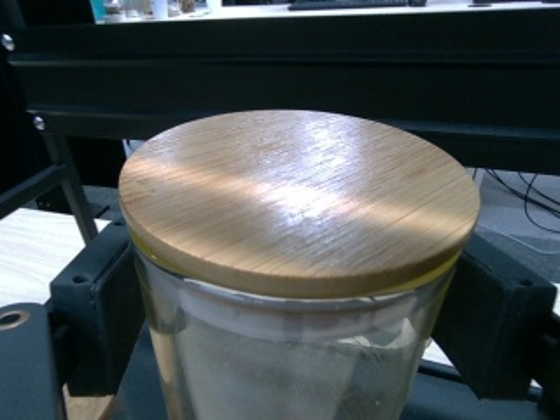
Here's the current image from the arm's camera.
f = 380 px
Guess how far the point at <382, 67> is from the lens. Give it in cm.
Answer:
17.1 cm
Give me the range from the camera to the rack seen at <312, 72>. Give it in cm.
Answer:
18.0 cm
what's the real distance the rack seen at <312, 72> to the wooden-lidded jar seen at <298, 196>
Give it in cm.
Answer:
13.0 cm
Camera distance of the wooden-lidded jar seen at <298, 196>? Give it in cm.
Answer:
6.6 cm
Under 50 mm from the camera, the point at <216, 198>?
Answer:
No
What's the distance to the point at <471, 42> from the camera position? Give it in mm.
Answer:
157 mm
